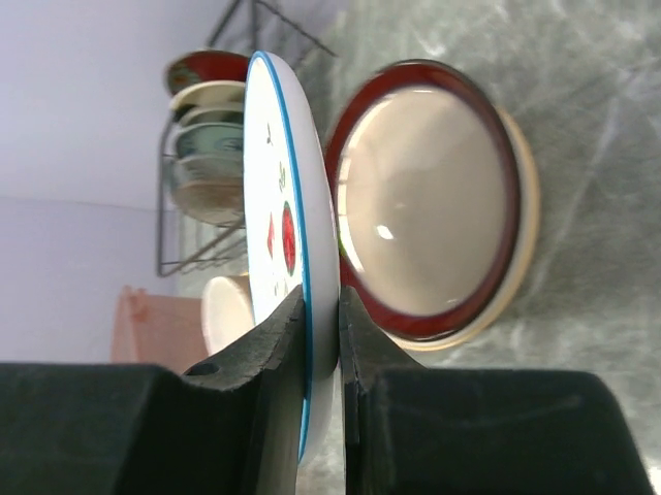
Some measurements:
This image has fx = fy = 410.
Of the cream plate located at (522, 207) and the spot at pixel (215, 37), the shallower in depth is the cream plate located at (522, 207).
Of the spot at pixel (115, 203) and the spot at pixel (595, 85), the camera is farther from the spot at pixel (115, 203).
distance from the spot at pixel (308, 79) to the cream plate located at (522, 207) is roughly 38 cm
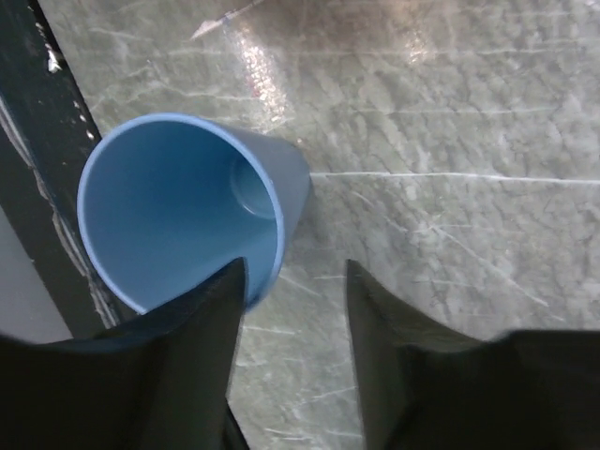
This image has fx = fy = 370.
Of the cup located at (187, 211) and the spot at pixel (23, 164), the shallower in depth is the cup located at (187, 211).
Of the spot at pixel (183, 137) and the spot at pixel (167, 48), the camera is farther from the spot at pixel (167, 48).
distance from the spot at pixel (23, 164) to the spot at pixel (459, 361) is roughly 37 cm
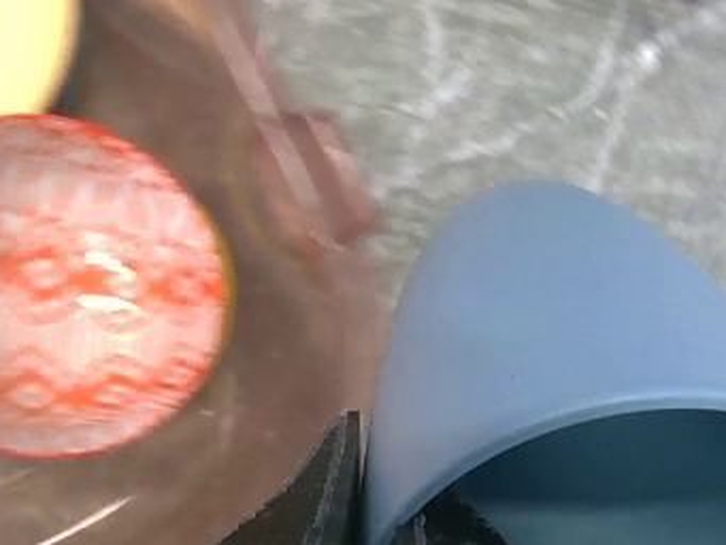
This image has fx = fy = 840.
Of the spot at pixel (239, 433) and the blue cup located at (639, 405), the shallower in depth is the blue cup located at (639, 405).
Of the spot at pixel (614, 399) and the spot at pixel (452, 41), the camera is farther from the spot at pixel (452, 41).
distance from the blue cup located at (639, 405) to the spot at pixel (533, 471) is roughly 8 cm
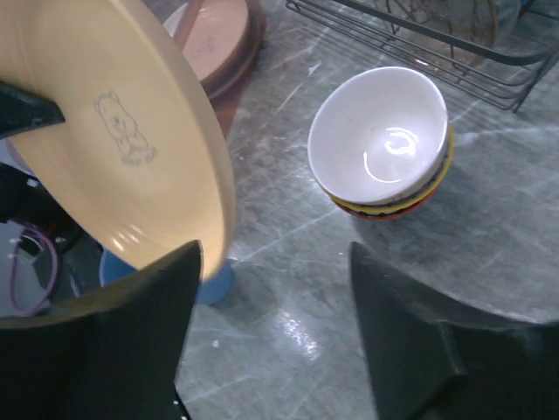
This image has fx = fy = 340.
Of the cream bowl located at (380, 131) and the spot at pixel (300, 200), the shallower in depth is the cream bowl located at (380, 131).
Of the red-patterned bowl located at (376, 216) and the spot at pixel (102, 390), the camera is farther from the red-patterned bowl located at (376, 216).
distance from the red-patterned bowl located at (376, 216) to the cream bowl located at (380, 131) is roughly 8 cm
